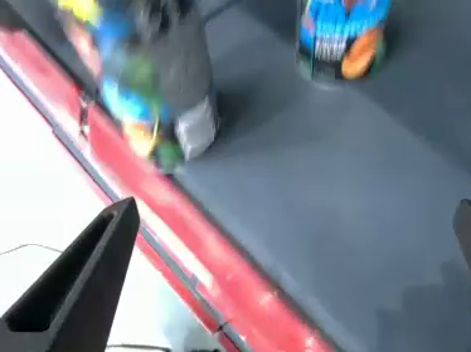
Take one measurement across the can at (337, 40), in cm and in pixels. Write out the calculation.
Physical size ≈ 5.7 cm
Endpoints: (297, 40), (384, 40)
Size in pixels = 384 - 297 = 87 px
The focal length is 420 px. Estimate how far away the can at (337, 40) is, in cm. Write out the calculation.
Distance from the camera = focal length × physical size / size in pixels = 420 × 5.7 / 87 = 27.5 cm
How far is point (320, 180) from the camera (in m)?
0.269
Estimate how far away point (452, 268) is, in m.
0.240
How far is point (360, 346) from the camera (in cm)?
22.3
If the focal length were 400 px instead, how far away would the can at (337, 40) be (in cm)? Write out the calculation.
Distance from the camera = focal length × physical size / size in pixels = 400 × 5.7 / 87 = 26.2 cm
